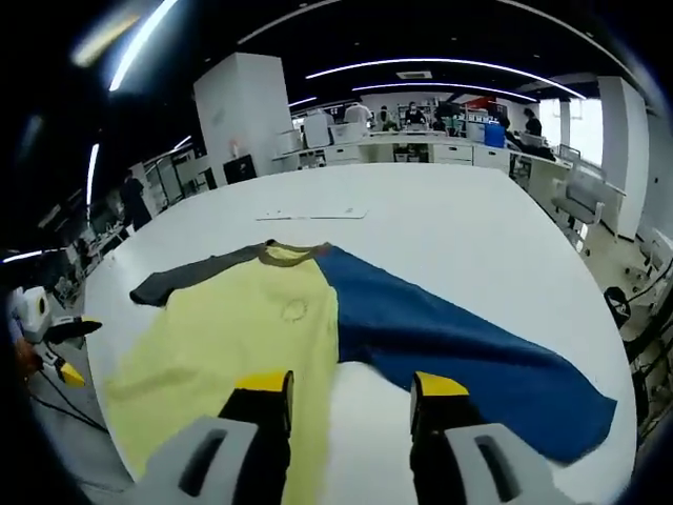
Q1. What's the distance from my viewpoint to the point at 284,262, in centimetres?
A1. Approx. 33.7cm.

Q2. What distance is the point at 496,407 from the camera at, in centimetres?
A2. Approx. 12.5cm.

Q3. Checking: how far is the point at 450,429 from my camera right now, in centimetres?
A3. Approx. 5.6cm.

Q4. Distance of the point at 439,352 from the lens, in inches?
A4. Approx. 7.2in.

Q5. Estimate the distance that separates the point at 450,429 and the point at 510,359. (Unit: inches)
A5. Approx. 6.1in.

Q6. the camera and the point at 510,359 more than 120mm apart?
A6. Yes.

